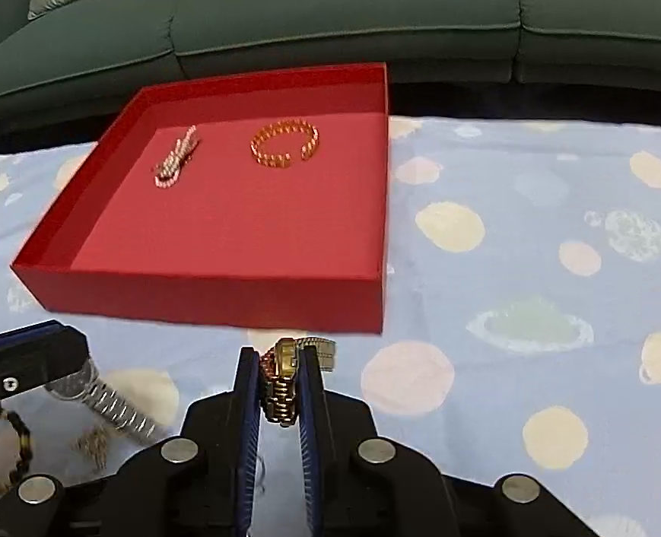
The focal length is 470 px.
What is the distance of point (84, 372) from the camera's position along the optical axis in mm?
158

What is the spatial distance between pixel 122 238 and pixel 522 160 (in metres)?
0.316

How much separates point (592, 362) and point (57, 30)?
4.112 feet

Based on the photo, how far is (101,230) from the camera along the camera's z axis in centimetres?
34.1

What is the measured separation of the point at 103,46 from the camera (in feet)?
2.811

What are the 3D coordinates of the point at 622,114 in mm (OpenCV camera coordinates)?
(760, -372, 983)

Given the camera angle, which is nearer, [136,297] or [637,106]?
[136,297]

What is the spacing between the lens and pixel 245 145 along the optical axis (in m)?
0.396

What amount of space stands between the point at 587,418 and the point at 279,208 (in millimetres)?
244

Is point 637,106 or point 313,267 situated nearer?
point 313,267

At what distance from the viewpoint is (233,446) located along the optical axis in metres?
0.082

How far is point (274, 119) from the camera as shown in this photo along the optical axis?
0.417 m

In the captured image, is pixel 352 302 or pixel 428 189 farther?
pixel 428 189

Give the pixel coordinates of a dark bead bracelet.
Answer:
[11,449]

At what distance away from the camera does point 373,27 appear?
0.772 m

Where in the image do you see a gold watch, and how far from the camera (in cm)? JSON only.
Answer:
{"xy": [283, 380], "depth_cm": 11.8}

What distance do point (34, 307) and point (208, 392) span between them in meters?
0.168

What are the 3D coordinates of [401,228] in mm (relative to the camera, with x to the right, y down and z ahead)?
(47, -26, 305)

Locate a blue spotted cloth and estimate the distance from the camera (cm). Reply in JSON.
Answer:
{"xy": [620, 323], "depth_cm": 23.4}

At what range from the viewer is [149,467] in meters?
0.071
